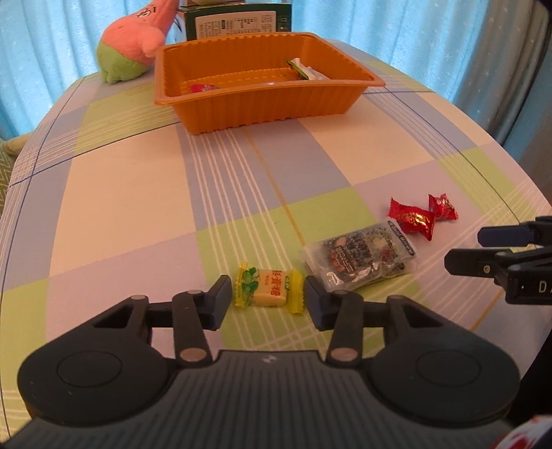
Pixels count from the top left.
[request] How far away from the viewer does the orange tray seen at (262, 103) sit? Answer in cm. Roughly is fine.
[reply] I'd say 26 cm.
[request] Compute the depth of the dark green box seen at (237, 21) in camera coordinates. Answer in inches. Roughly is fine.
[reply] I'd say 14 in.
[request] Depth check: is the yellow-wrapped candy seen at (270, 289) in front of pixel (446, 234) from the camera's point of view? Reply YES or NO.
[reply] YES
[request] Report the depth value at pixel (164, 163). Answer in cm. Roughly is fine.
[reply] 25 cm.
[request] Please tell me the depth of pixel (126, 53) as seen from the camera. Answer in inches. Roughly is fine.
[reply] Roughly 14 in.
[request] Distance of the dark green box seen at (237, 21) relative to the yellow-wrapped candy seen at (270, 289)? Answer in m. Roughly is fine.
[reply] Straight line: 0.45 m.
